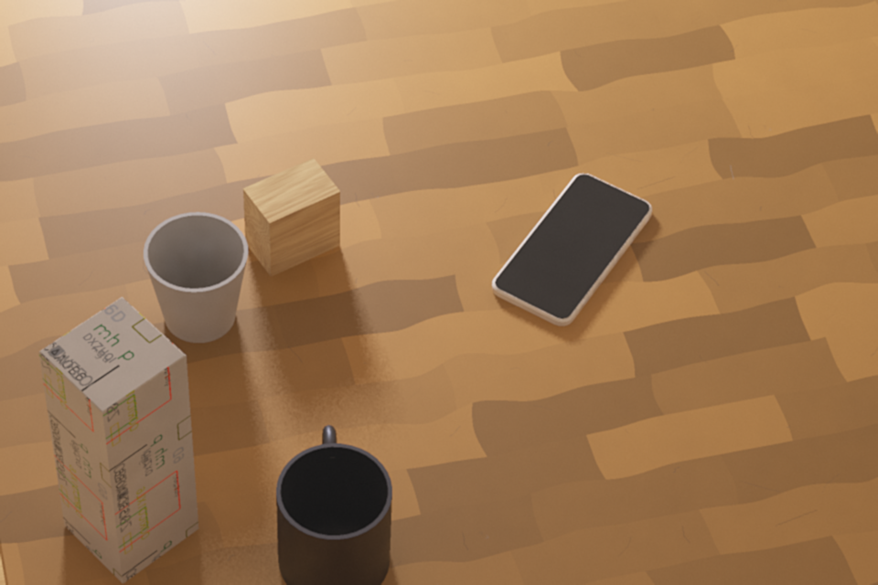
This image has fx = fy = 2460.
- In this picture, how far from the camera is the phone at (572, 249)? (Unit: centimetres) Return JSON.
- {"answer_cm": 198}
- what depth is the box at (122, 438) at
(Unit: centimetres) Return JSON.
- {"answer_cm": 165}
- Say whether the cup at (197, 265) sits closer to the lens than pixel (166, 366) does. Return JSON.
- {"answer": false}
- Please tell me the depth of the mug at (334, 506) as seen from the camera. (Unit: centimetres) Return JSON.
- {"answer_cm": 181}
